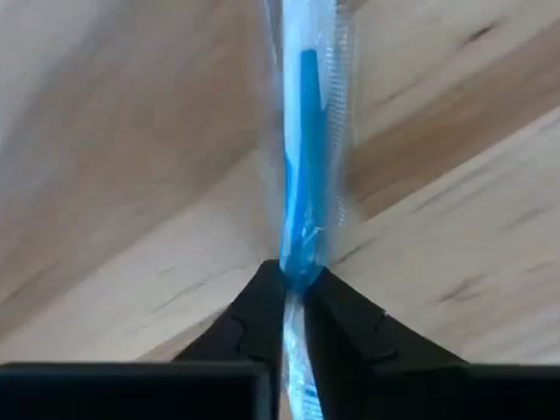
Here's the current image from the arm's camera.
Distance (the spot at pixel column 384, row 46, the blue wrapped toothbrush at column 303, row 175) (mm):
27
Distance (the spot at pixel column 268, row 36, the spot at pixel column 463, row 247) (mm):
58
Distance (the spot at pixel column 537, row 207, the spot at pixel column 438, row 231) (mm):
19
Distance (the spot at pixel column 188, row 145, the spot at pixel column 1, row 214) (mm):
46
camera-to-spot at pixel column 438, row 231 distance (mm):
82
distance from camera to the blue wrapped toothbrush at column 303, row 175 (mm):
79
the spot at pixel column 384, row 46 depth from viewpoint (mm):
64
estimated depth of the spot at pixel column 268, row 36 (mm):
62
